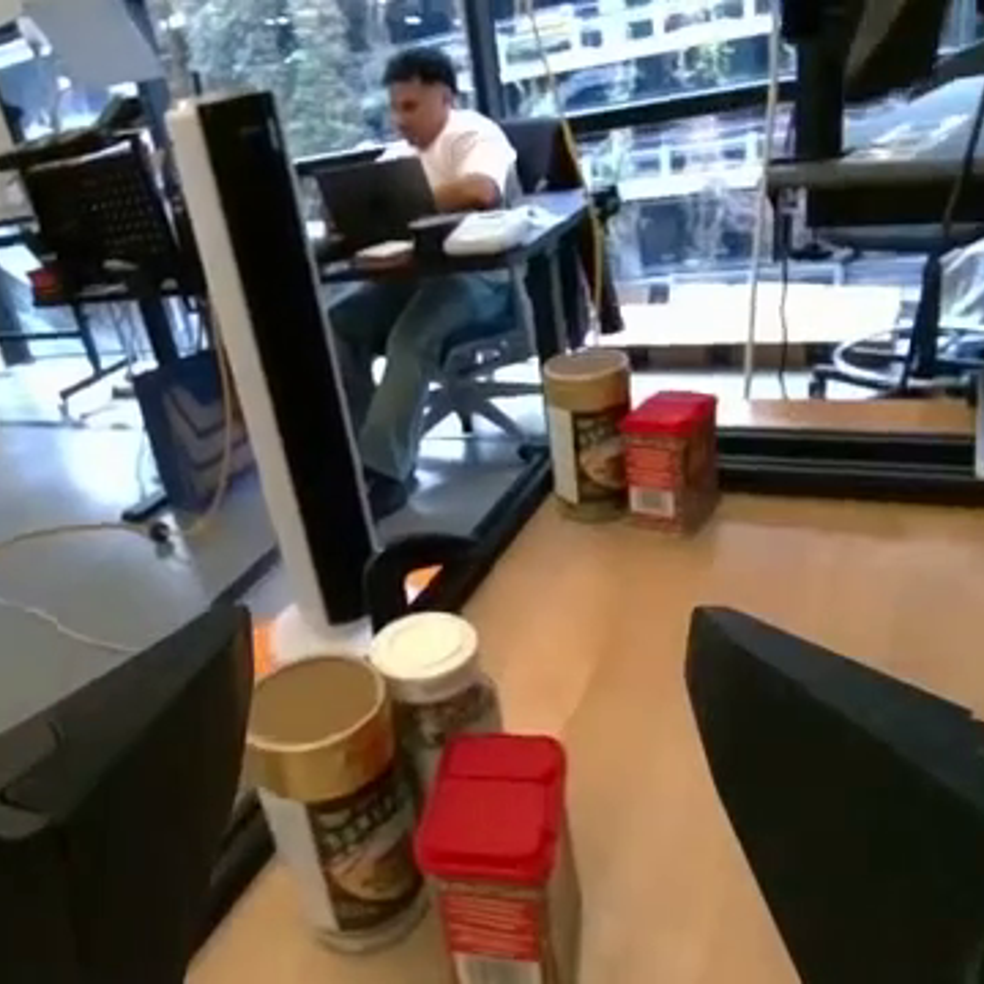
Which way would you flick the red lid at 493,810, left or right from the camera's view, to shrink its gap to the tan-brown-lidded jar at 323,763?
Left

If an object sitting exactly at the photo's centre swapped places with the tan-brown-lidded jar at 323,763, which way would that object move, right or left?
Left

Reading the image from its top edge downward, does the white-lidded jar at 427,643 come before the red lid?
Yes

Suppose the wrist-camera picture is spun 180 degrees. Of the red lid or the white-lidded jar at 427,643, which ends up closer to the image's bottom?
The white-lidded jar

